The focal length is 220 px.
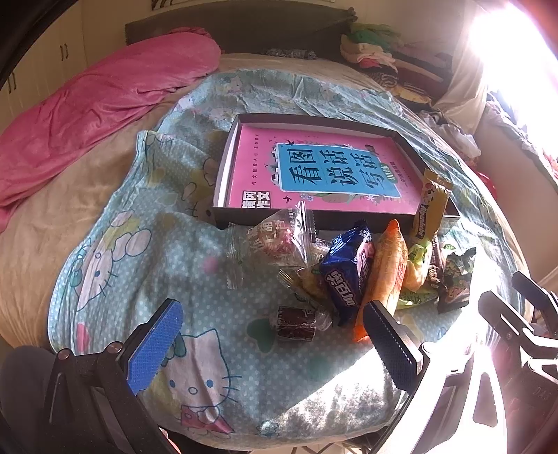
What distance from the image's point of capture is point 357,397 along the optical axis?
13.6cm

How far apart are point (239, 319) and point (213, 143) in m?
0.26

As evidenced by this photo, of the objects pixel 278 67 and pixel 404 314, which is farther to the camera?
pixel 278 67

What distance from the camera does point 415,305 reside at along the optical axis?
0.17 meters

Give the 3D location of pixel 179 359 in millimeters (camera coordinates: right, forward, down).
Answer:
(-77, 142, 97)

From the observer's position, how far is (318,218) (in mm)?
197

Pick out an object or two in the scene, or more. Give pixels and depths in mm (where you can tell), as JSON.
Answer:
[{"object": "dark blue biscuit packet", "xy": [347, 269], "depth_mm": 150}, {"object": "small dark brown wrapped sweet", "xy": [296, 323], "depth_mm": 145}, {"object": "pink book", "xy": [328, 171], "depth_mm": 273}, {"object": "wide bed", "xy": [87, 196]}, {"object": "rumpled pink blanket", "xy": [105, 94]}, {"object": "pale blue cartoon-cat quilt", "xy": [146, 265], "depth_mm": 180}]

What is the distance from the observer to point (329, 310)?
0.17 m

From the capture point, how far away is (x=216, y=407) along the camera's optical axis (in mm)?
131

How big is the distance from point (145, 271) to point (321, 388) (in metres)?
0.19

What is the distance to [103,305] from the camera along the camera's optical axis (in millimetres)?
153

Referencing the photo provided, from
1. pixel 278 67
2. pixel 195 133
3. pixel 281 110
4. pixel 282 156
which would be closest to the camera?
pixel 282 156

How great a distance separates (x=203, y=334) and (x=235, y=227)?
3.89 inches

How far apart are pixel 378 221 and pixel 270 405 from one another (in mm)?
197

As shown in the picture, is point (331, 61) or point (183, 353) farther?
point (331, 61)

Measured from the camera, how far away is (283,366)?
0.484ft

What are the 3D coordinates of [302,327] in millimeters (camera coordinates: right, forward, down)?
(20, 145, 63)

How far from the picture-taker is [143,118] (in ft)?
1.39
